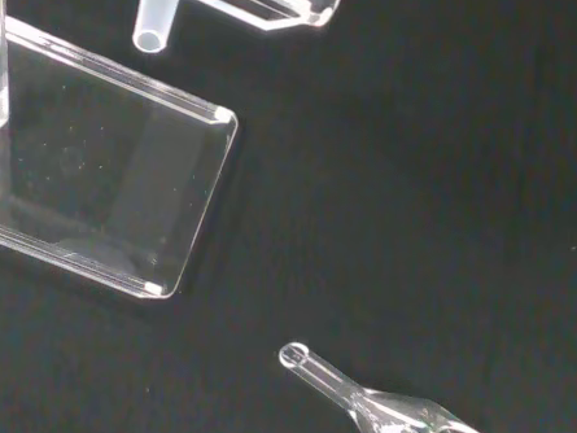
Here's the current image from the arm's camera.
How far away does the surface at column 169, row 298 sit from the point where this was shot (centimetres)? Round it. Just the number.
33

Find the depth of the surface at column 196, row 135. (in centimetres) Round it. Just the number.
36

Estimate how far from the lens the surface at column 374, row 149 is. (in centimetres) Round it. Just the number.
39

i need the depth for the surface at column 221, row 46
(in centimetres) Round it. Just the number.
38

